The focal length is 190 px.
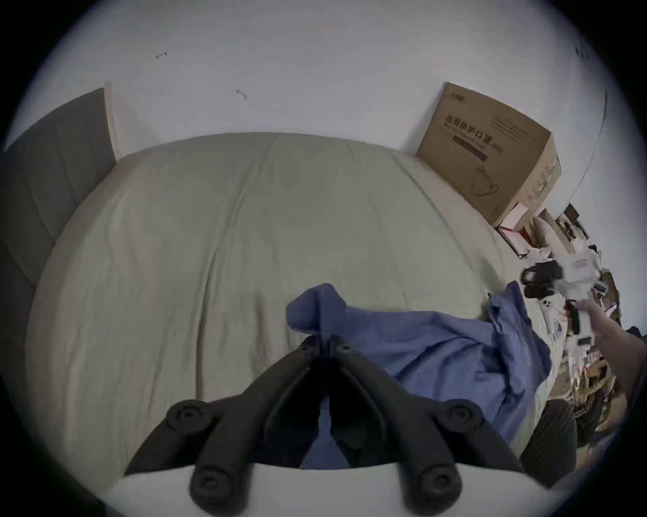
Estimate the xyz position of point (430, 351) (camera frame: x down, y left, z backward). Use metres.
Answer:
(0.112, -0.128, -0.191)

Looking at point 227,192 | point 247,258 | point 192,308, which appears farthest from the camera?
point 227,192

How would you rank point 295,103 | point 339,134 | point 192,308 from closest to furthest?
point 192,308
point 295,103
point 339,134

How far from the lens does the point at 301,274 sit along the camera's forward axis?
0.824 ft

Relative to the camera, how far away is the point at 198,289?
0.669ft

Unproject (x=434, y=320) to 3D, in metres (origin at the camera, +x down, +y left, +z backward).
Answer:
(0.083, -0.150, -0.223)

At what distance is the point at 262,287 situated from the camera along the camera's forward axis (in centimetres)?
22.7

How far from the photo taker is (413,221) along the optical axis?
1.304 feet

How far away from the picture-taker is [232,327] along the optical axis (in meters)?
0.19

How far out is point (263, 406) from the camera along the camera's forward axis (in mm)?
49

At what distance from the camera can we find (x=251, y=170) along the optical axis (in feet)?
1.33

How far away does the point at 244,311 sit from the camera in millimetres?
203

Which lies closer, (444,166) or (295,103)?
(295,103)

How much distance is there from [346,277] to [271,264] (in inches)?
4.10

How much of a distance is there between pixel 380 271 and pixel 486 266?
333mm

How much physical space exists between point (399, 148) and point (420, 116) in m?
0.22

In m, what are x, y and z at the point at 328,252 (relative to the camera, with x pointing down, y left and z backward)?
(-0.011, -0.007, -0.285)

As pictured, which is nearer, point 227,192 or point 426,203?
point 227,192

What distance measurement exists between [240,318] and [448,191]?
2.671 ft

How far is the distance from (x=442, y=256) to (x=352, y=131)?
2.337 ft

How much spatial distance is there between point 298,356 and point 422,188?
649 mm

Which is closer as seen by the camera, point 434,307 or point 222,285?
point 222,285

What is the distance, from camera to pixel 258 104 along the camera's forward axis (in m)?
0.55
